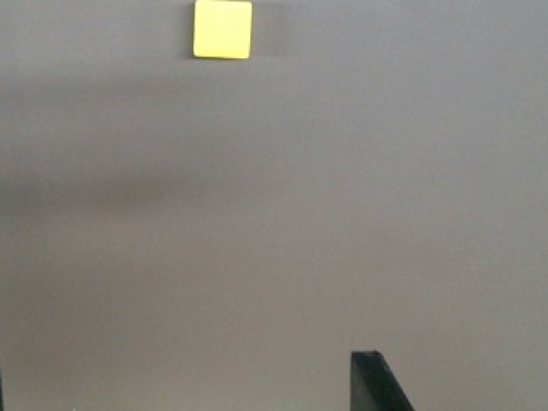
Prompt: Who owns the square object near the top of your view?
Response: I can't tell from the photo.

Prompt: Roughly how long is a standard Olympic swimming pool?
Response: An Olympic swimming pool is 50 metres long.

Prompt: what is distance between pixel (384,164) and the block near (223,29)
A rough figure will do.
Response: roughly 217 mm

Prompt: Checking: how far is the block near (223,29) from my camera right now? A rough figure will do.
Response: roughly 512 mm

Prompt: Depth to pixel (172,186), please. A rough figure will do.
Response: roughly 607 mm

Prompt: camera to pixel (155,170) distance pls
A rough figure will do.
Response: roughly 600 mm

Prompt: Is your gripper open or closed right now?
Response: It looks open.

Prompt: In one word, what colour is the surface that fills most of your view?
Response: Grey

